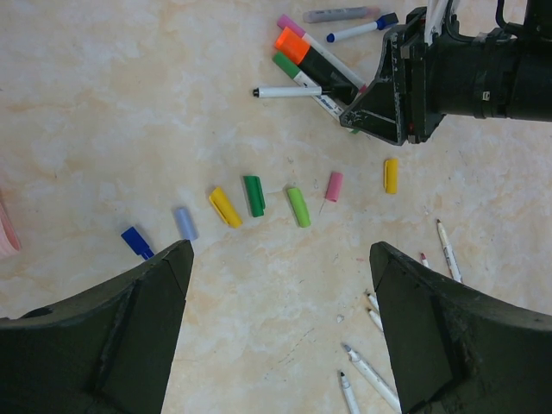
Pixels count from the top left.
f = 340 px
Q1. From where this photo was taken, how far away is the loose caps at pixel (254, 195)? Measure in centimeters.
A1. 33 cm from the camera.

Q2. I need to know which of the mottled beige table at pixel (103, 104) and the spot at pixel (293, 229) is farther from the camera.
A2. I'd go with the spot at pixel (293, 229).

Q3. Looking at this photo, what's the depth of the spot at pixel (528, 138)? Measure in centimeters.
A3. 50 cm from the camera.

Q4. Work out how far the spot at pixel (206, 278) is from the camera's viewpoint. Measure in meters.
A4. It's about 0.31 m away.

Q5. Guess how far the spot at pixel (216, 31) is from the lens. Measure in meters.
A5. Estimated at 0.33 m.

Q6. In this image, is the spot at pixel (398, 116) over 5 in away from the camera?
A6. yes

